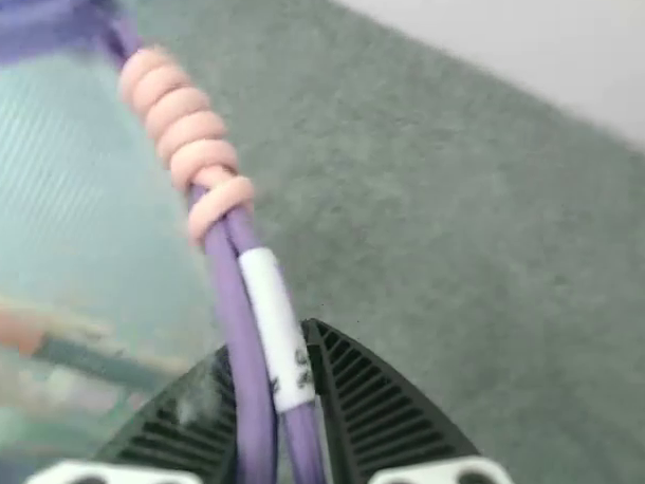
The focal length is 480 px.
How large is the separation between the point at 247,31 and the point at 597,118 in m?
0.279

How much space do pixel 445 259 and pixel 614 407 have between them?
12.8 centimetres

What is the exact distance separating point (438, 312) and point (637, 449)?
0.133 meters

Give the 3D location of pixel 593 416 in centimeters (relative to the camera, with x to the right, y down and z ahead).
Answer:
(15.7, 10.1, 28.1)

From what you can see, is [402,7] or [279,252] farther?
[402,7]

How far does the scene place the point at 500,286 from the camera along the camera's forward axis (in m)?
0.309

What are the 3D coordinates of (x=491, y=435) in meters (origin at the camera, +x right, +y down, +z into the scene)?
(0.094, 0.108, 0.272)

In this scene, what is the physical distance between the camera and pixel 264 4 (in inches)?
15.26

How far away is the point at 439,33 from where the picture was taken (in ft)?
1.271

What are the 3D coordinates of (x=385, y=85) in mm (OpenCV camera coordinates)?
(48, -120, 366)

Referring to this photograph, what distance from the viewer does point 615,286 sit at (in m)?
0.316

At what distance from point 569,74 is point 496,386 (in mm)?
252

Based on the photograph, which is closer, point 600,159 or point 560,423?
point 560,423

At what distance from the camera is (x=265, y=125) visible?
0.343 meters

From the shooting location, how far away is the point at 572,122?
367mm

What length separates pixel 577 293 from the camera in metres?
0.312

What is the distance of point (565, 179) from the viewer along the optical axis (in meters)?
0.346

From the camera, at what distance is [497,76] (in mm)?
379

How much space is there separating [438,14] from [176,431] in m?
0.387

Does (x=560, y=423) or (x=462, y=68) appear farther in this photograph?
(x=462, y=68)

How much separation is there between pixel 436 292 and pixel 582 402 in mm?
103
